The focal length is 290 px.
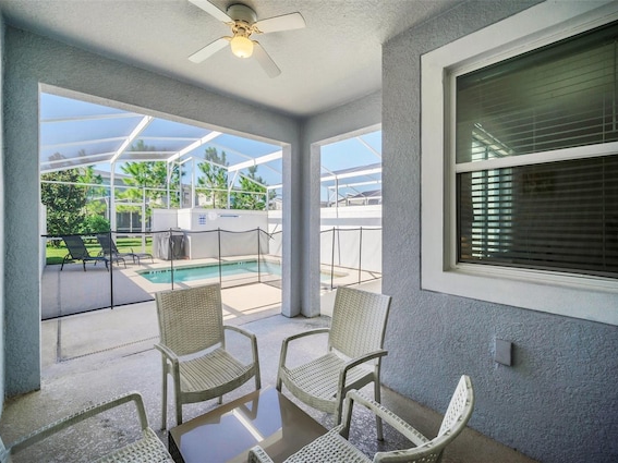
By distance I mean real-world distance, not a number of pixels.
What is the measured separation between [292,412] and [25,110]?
2.81 m

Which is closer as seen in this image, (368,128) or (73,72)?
(73,72)

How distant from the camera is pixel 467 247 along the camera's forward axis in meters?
2.00

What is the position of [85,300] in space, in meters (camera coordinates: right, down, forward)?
(-3.68, 1.13, 4.76)

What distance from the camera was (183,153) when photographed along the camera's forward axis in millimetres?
9489

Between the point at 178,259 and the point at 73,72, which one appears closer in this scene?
the point at 73,72

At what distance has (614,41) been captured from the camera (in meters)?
1.46

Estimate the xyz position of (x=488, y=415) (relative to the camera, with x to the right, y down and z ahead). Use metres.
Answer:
(1.12, 1.14, 1.78)

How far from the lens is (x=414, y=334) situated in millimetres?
2135

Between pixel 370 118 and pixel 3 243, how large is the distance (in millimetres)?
3346

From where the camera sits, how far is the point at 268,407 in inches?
58.5

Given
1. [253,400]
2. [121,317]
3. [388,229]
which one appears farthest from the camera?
[121,317]

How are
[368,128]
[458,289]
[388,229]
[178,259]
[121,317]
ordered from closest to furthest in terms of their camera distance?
[458,289]
[388,229]
[368,128]
[121,317]
[178,259]

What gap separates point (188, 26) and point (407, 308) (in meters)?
2.65

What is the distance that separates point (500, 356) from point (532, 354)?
16cm

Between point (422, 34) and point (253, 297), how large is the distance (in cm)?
417

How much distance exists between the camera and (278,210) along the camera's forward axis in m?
12.8

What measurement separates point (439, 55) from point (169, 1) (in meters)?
1.83

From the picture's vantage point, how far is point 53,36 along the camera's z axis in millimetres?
2214

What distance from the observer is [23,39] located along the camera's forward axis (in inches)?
84.5

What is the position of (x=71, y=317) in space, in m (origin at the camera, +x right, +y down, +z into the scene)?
(-3.17, 1.15, 3.86)

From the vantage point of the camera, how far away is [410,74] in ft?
7.05

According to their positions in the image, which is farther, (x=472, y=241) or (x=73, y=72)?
(x=73, y=72)
